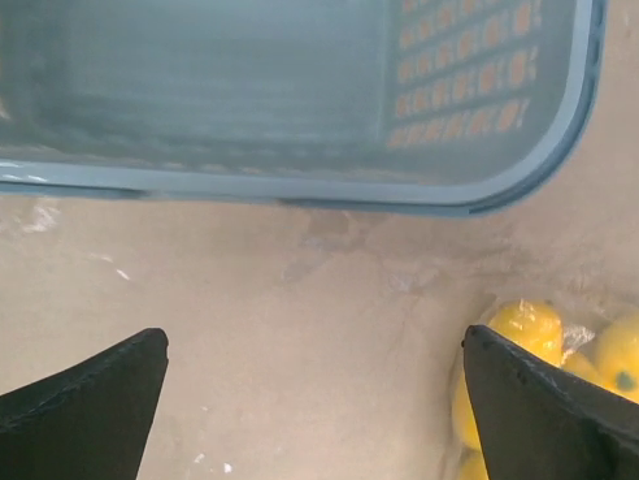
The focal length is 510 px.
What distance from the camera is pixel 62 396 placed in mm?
94

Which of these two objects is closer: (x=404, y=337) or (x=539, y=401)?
(x=539, y=401)

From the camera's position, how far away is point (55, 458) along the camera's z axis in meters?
0.091

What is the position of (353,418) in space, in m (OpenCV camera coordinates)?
(0.026, 0.136, 0.381)

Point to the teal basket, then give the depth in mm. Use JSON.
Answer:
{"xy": [491, 189], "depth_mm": 202}

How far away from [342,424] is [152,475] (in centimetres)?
13.9

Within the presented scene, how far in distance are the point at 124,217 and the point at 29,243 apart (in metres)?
0.059

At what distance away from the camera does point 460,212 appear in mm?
203

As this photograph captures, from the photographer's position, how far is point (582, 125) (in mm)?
200

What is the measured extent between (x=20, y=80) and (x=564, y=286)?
0.418m

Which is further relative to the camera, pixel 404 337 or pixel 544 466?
pixel 404 337

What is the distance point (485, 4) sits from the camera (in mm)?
258

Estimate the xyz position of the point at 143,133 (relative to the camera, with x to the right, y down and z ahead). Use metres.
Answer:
(-0.112, -0.067, 0.327)

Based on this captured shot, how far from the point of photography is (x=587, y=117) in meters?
0.200

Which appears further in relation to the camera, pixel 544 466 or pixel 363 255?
pixel 363 255

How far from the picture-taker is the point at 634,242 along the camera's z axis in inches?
16.65

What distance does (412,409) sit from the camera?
15.41 inches

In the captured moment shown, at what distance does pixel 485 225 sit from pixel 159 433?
28.5cm
